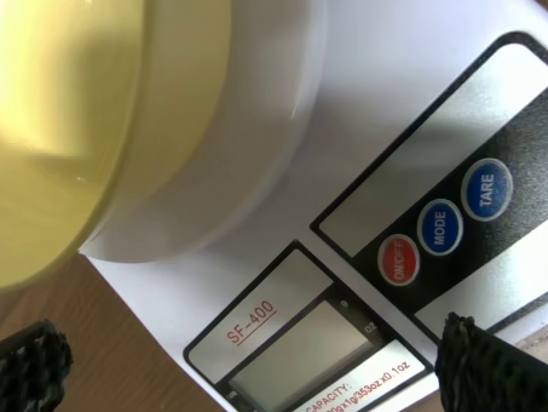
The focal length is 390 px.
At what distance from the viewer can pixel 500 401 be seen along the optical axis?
0.07 meters

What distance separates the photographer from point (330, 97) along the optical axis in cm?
10.1

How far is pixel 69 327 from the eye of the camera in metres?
0.20

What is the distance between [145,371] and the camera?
0.608ft

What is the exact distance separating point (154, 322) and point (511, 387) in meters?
0.12

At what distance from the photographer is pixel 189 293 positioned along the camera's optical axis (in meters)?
0.14

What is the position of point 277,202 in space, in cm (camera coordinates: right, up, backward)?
(0.1, 0.1, -11.5)

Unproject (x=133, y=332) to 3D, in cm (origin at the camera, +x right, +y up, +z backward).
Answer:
(-6.7, -6.0, -18.3)

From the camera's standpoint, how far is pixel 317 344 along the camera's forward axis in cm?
12.5

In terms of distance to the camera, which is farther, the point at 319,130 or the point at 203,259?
the point at 203,259

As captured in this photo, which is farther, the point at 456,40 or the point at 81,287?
the point at 81,287

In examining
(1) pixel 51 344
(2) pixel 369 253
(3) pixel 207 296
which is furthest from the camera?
(3) pixel 207 296

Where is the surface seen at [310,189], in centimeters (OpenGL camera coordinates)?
(1.0, 0.5, -11.1)

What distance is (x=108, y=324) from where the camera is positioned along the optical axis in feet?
0.62

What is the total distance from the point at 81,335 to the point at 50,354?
0.13m

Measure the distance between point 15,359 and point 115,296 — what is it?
11.2cm

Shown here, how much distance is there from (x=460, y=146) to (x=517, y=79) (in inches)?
0.72

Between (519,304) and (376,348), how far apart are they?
40 millimetres

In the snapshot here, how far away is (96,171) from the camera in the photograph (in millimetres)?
117

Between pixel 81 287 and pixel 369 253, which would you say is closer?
pixel 369 253

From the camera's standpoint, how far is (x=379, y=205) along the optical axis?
0.11m

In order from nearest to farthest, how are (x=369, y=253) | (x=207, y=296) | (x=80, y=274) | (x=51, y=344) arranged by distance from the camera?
1. (x=51, y=344)
2. (x=369, y=253)
3. (x=207, y=296)
4. (x=80, y=274)

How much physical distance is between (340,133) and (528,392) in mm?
67
